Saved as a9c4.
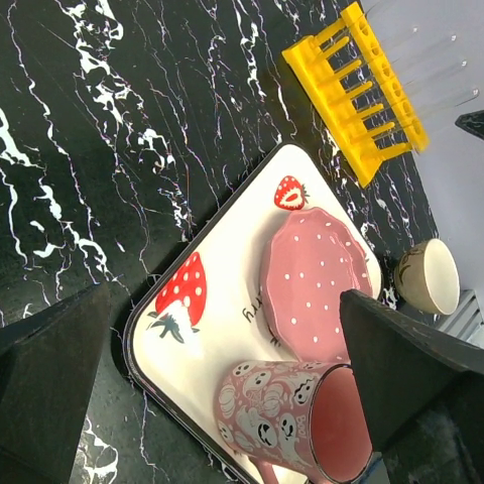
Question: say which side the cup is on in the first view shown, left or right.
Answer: Right

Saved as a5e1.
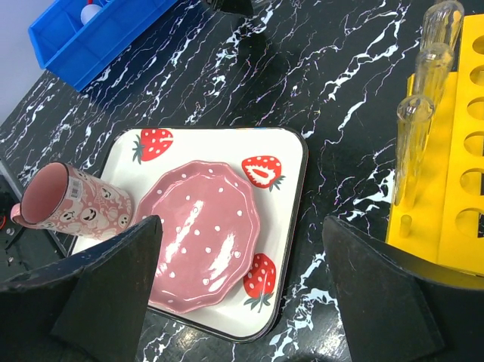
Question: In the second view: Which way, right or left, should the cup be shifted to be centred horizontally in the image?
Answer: Right

